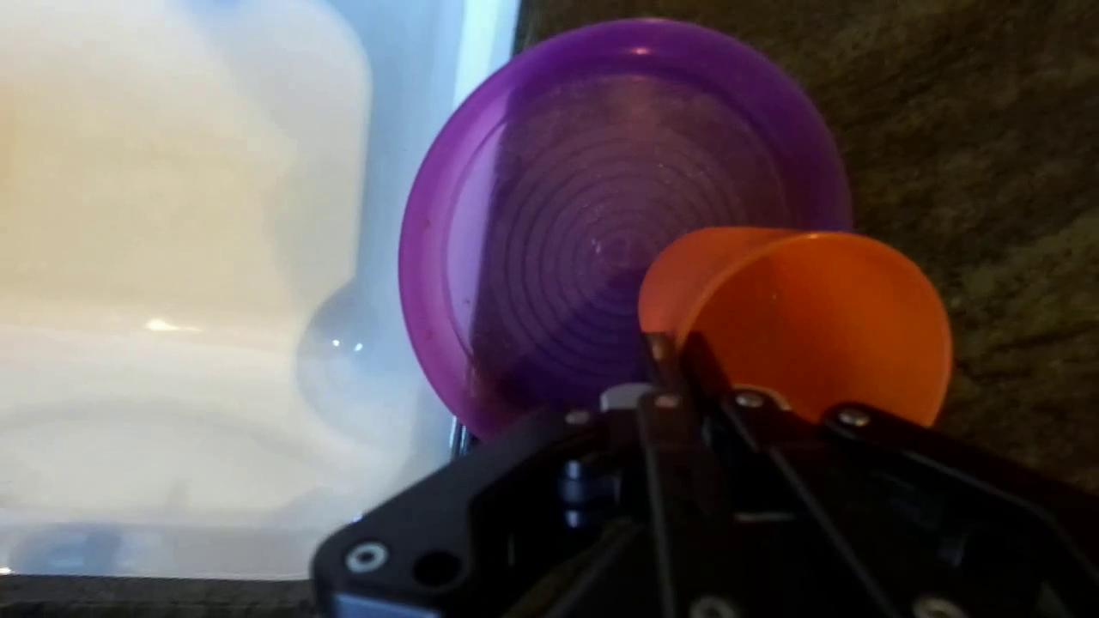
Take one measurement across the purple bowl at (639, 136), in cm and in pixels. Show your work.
Physical size ≈ 17.7 cm
Edges: (411, 338), (781, 72)
Size in pixels = √((781 - 411)² + (338 - 72)²) = 456 px
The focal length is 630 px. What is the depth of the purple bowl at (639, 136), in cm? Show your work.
Depth = focal length · physical size / size in pixels = 630 · 17.7 / 456 = 24.5 cm
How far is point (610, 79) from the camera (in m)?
0.250
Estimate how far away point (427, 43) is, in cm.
41.6
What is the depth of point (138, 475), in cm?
38.6
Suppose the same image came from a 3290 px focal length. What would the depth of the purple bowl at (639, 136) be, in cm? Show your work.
Depth = focal length · physical size / size in pixels = 3290 · 17.7 / 456 = 127.7 cm
